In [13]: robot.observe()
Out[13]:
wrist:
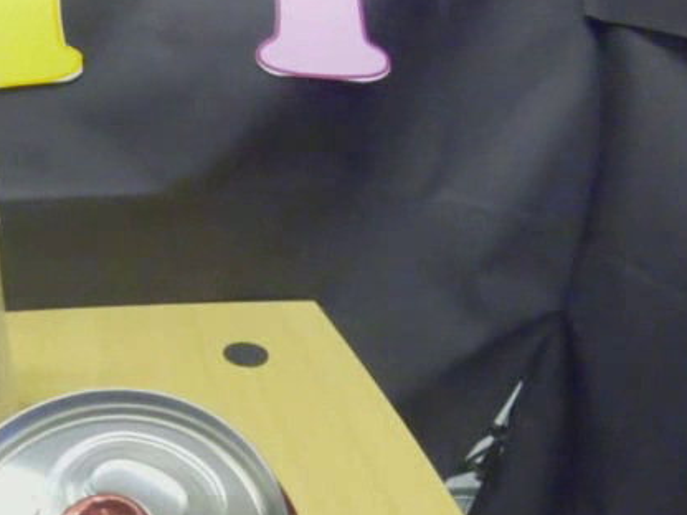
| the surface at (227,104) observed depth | 0.612 metres. |
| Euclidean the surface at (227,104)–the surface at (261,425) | 0.423 metres. |
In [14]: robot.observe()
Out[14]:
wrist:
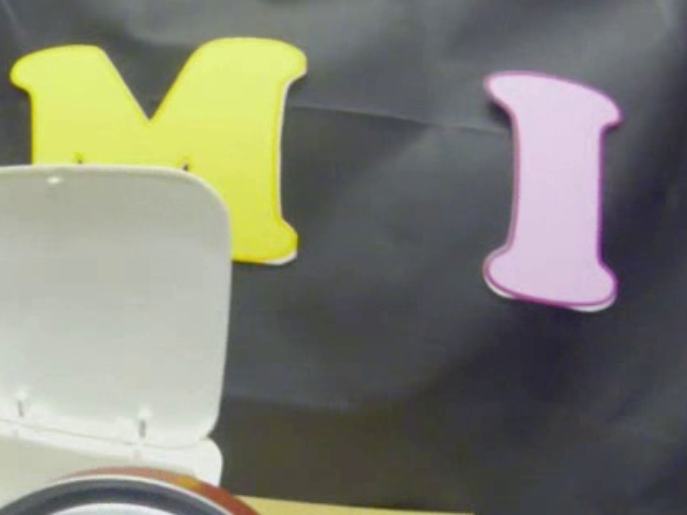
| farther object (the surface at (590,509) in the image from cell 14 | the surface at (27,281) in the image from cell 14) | The surface at (590,509) in the image from cell 14. |
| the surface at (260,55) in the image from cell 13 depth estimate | 0.597 metres. |
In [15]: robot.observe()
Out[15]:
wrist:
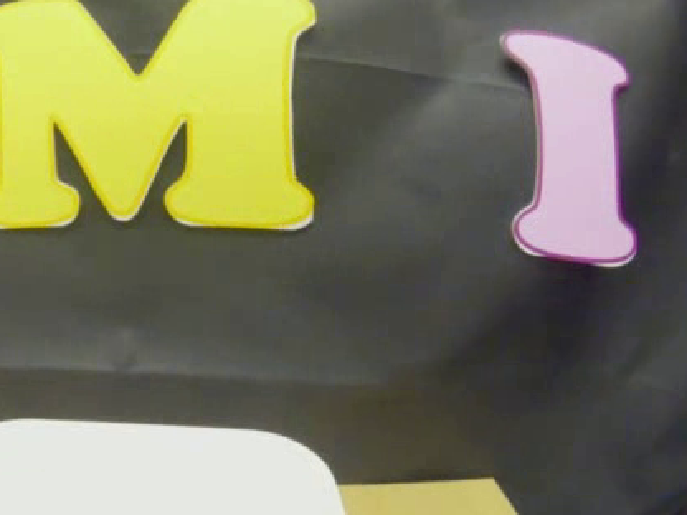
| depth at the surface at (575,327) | 0.607 metres. |
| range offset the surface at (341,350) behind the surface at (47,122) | 0.100 metres. |
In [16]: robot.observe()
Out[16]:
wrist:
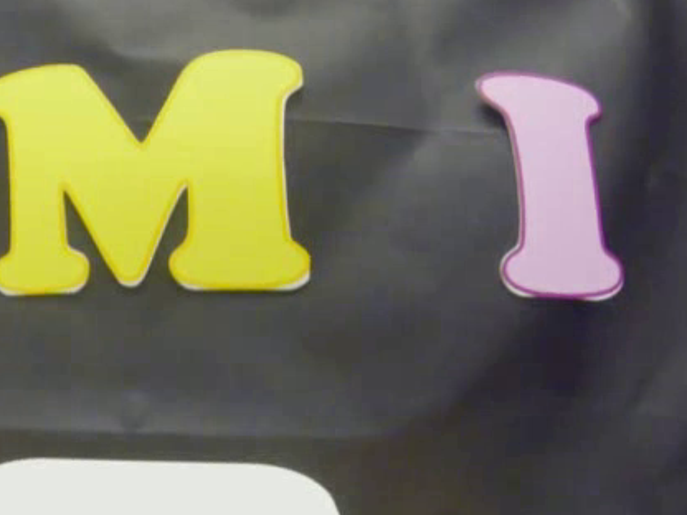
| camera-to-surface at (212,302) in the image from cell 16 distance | 0.527 metres. |
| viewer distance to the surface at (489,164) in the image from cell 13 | 0.724 metres. |
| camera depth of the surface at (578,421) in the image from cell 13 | 0.775 metres. |
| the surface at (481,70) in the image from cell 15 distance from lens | 0.532 metres. |
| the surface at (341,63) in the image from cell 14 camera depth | 0.571 metres. |
